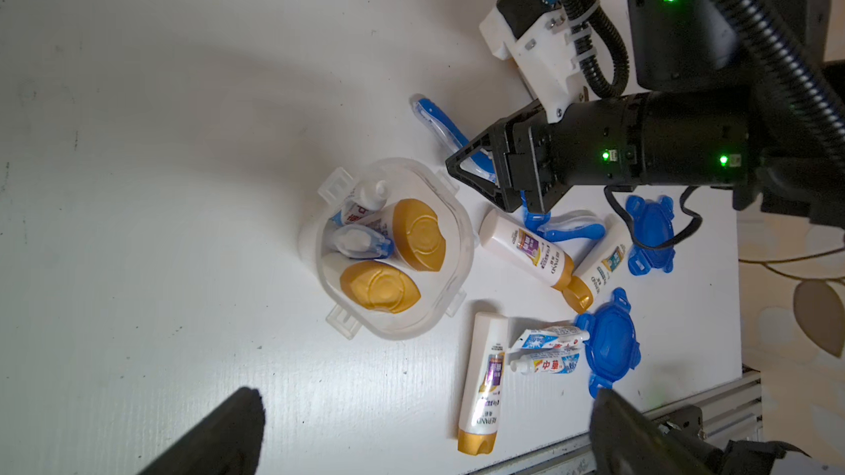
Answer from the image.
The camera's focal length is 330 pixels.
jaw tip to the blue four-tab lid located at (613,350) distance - 16.0 inches
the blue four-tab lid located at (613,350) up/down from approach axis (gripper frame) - 9.4 inches down
